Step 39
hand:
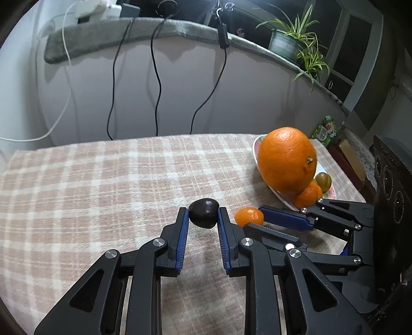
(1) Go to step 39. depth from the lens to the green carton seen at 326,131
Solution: 66.2 cm.
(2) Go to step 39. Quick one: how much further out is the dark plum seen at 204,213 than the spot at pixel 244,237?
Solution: 2.9 cm farther.
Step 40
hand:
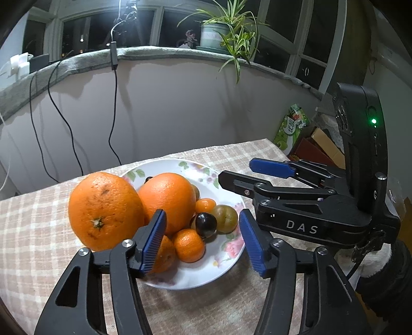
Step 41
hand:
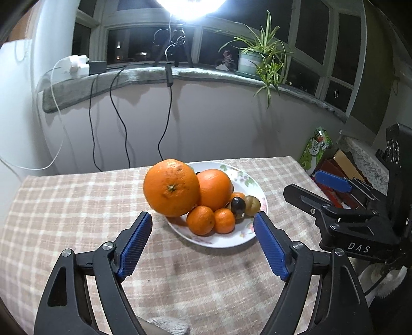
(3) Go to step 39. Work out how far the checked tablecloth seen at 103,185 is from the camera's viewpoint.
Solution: Depth: 15.4 cm.
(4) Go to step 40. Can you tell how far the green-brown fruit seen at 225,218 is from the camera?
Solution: It's about 16.6 cm away.
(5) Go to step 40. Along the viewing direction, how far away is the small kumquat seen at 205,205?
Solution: About 18.6 cm.
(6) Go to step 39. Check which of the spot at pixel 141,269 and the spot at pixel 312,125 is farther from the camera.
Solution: The farther one is the spot at pixel 312,125.
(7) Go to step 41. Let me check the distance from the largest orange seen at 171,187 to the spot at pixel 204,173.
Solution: approx 7.4 cm
